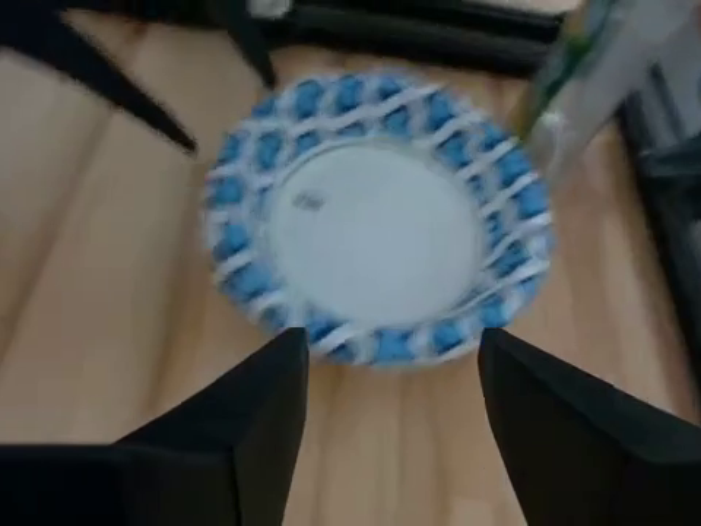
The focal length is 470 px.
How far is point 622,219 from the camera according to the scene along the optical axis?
13.24 inches

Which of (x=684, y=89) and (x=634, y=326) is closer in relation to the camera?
(x=634, y=326)

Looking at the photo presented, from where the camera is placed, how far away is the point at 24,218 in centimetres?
27.5

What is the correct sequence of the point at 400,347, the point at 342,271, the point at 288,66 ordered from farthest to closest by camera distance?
the point at 288,66 > the point at 342,271 > the point at 400,347

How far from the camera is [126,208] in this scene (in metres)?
0.288

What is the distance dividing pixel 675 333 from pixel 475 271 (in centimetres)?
14.1

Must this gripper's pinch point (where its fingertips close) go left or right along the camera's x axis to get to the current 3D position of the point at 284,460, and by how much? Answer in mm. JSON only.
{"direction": "left", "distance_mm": 22}

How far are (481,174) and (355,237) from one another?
0.291ft

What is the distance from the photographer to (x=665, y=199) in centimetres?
32.8

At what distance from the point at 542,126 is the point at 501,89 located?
0.394 ft

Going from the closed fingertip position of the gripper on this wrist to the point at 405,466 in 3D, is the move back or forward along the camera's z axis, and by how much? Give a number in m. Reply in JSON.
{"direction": "forward", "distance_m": 0.130}

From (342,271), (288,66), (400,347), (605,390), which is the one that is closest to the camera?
(605,390)

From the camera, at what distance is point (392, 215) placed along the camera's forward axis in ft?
0.948

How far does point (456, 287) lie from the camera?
10.57 inches

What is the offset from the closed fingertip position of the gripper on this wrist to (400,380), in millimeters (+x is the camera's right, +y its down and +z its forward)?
(18, 45, 151)

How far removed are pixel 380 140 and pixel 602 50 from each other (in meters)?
0.131

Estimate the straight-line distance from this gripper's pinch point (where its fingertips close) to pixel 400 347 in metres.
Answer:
0.111

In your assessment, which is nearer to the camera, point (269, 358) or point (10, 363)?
point (269, 358)

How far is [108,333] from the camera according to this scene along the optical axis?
25.0 cm

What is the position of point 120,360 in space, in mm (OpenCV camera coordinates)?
(-119, 50, 245)

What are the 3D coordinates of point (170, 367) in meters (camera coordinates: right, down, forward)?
(-0.094, 0.054, 0.247)

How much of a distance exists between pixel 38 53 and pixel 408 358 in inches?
6.96

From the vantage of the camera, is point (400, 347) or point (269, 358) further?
point (400, 347)

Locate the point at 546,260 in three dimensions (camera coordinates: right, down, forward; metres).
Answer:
(0.103, -0.001, 0.250)

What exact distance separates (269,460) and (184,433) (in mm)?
20

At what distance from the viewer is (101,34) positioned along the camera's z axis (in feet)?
1.166

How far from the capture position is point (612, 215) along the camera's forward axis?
0.338 metres
